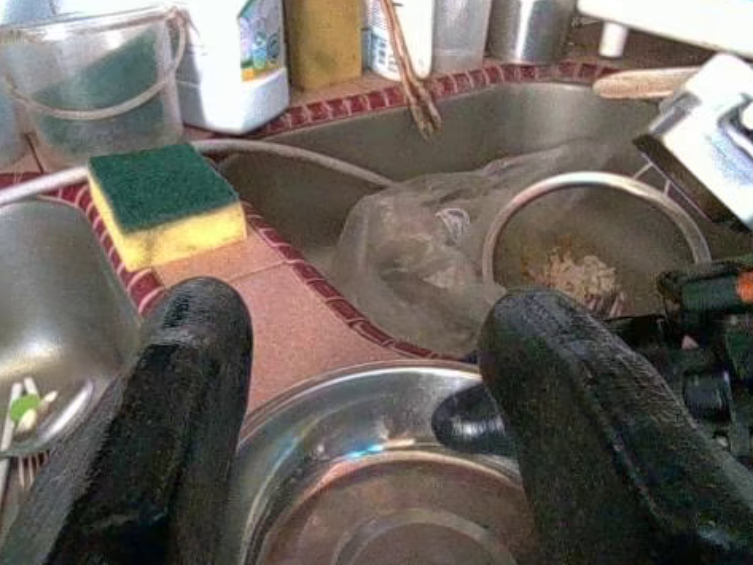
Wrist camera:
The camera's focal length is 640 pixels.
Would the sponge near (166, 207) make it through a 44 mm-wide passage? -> no
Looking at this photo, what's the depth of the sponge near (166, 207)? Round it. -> 34 cm from the camera.
